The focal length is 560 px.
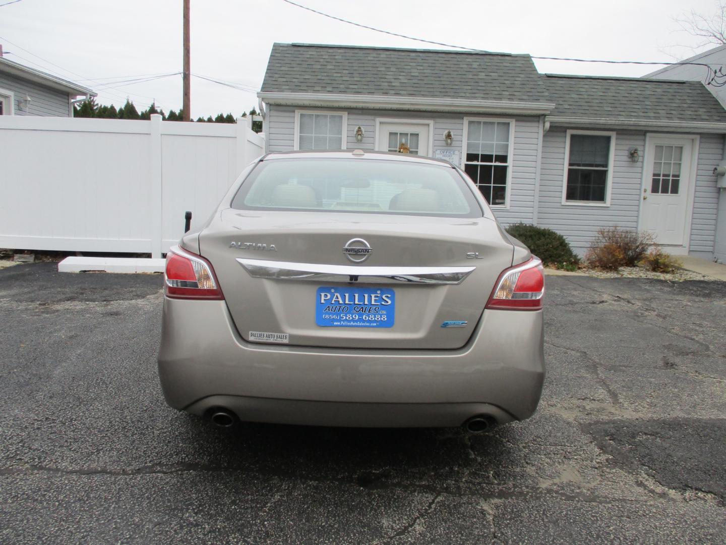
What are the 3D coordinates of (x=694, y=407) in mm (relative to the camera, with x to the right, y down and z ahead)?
(2118, 860, 3568)

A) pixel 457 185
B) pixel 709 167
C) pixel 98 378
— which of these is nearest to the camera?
pixel 457 185

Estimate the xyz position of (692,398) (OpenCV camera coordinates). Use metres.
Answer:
(2.20, 0.84, 3.73)

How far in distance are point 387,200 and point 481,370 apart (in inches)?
44.2

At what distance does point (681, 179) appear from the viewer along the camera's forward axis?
1194 centimetres

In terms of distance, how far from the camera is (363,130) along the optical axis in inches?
441

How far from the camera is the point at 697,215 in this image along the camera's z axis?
11.9 m

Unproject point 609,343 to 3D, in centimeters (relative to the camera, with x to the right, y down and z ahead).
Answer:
(225, 65, 510)

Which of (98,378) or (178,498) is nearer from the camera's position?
(178,498)

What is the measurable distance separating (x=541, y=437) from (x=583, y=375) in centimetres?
132

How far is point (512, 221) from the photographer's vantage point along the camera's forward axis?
1144cm

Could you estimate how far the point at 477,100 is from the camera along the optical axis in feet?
35.6

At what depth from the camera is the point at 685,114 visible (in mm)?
11617

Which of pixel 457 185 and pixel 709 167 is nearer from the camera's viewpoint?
pixel 457 185

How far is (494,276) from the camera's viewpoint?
7.56ft

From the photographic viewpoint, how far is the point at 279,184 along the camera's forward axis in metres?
2.94

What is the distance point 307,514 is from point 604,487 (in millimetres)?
1349

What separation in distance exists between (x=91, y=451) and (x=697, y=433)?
10.6ft

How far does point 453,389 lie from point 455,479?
0.60 meters

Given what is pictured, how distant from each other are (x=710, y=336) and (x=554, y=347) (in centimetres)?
179

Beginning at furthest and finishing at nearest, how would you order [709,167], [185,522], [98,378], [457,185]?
[709,167] → [98,378] → [457,185] → [185,522]

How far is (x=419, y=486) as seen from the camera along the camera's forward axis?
250 centimetres

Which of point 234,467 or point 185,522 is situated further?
point 234,467
